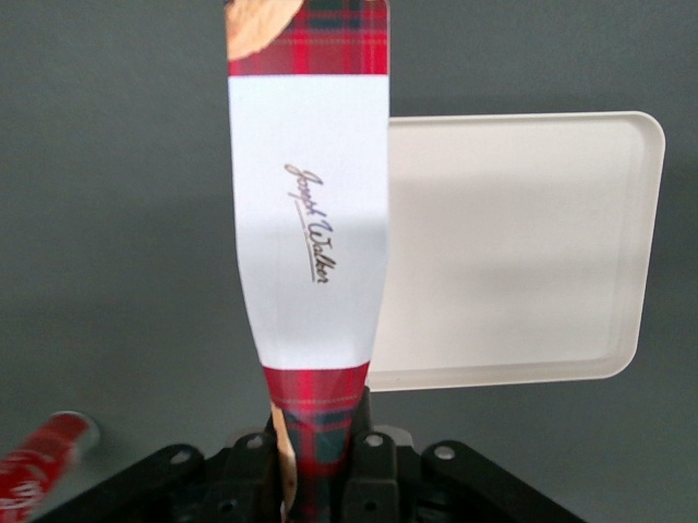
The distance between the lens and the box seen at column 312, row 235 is 11.3 cm.
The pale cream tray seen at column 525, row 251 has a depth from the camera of 40.8 cm.
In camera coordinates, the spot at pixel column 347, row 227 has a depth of 11.4 cm.
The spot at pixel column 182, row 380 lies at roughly 44.0 cm from the camera.
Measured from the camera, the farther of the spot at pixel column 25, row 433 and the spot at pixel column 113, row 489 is the spot at pixel column 25, row 433.
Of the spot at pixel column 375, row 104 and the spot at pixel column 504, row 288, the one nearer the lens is the spot at pixel column 375, row 104.
